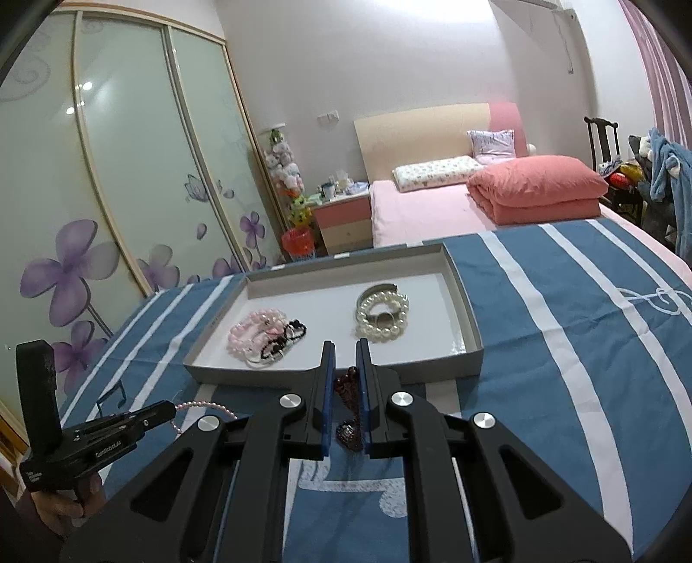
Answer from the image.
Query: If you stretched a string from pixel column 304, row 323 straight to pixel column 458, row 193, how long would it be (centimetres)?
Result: 149.8 centimetres
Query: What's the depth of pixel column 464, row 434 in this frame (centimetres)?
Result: 6.4 centimetres
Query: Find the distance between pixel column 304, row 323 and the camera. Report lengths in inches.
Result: 13.3 inches
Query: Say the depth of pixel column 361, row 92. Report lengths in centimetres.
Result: 177.7 centimetres
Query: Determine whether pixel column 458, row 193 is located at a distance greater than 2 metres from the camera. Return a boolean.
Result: false
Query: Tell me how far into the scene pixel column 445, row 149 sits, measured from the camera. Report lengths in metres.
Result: 1.870 metres
